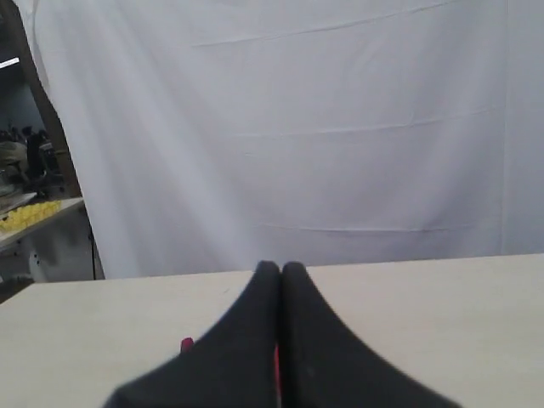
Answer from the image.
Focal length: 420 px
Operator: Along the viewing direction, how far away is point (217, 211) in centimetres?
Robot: The camera is 119.3 cm from point (217, 211).
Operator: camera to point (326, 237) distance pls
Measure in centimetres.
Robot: The depth is 115.0 cm.
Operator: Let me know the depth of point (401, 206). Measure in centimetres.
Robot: Point (401, 206) sits about 106.4 cm away.
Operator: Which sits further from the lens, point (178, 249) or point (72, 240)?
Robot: Point (72, 240) sits farther back.
